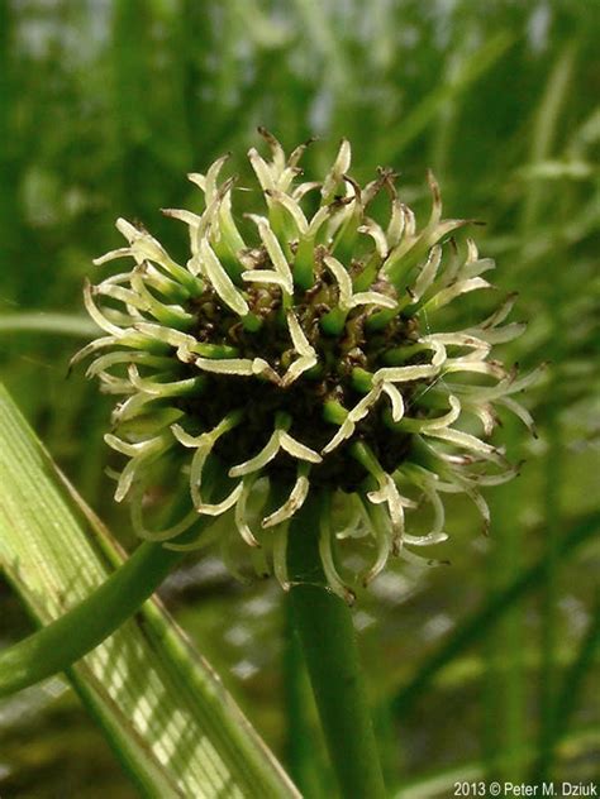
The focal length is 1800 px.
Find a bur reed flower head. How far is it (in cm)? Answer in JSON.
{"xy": [303, 362], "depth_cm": 8.6}
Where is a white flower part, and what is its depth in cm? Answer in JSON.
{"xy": [200, 462], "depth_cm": 8.6}
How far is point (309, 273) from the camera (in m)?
0.090
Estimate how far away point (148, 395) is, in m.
0.088
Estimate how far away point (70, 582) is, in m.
0.093
